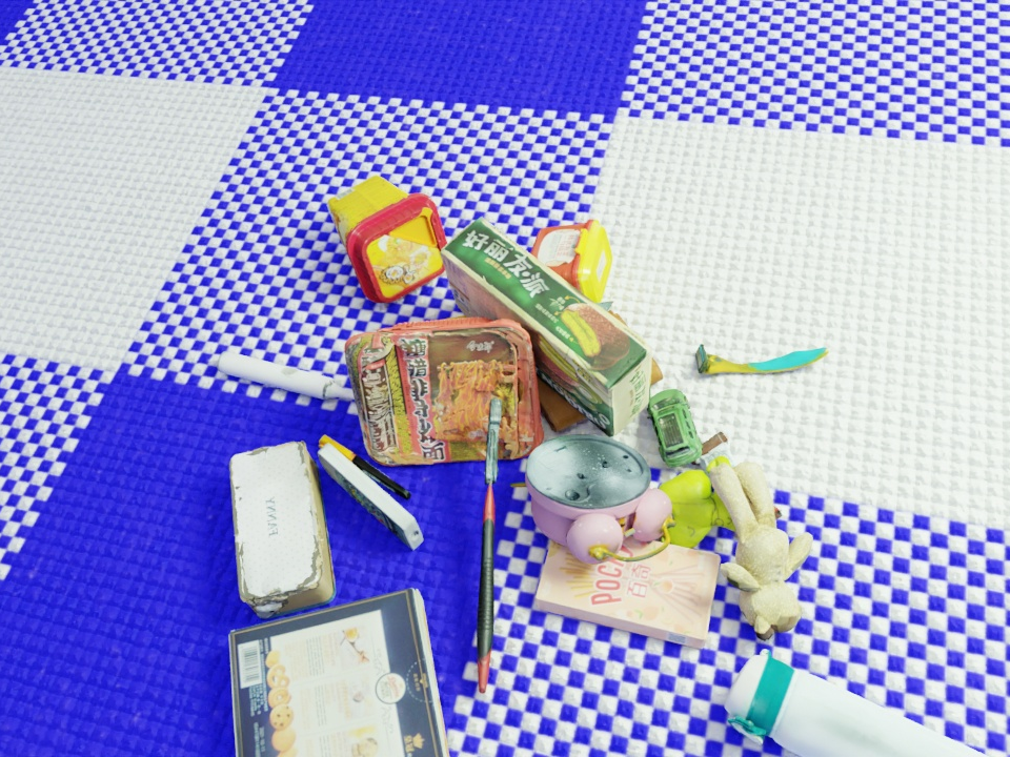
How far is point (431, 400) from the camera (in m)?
0.94
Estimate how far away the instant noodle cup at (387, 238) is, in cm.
113.6
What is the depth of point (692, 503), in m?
0.91
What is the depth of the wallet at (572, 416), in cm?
103.3
